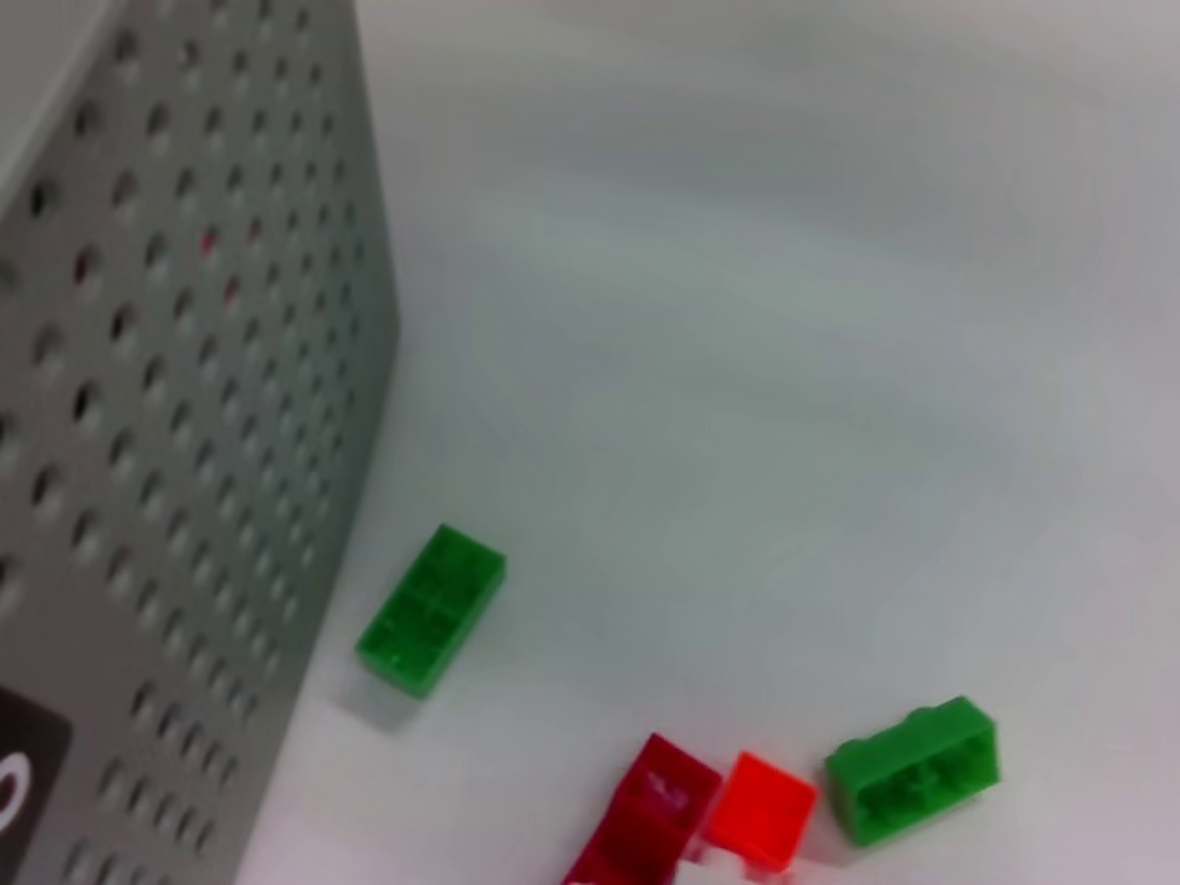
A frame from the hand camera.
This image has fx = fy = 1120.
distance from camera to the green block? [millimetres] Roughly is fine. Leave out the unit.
223

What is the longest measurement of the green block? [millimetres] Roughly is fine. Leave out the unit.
33

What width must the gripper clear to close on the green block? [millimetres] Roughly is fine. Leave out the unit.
17

